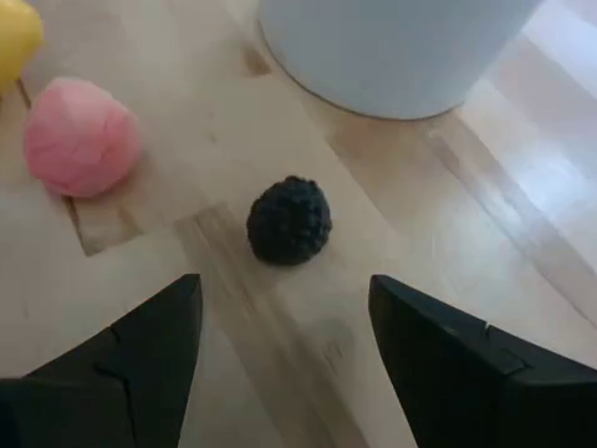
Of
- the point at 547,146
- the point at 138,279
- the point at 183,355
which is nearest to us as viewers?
the point at 183,355

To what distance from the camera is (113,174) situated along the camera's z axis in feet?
0.35

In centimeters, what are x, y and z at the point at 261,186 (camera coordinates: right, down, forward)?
(-1.2, -1.2, 13.1)

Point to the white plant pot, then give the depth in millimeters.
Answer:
(397,50), 133 millimeters

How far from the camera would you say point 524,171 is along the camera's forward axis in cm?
16.1

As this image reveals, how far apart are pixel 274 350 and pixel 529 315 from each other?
0.266 feet

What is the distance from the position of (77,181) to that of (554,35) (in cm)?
22.9

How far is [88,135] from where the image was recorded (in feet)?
0.33

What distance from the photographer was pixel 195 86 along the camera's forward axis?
0.14 meters

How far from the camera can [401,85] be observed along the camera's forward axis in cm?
14.4

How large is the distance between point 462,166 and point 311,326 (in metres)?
0.09

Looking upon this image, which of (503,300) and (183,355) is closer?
(183,355)

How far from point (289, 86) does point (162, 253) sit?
82 mm

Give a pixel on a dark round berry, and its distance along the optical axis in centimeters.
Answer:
(289, 220), 10.8 centimeters

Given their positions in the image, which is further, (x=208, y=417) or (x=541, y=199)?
(x=541, y=199)

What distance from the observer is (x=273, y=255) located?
0.373 ft

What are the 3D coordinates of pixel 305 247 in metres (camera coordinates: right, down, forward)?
(0.002, 0.006, 0.111)

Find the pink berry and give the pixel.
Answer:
[81, 137]

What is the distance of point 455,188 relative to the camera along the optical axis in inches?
5.88

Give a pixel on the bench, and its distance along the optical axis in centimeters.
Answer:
(559,174), 16.4 centimeters

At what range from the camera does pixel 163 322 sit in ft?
0.24
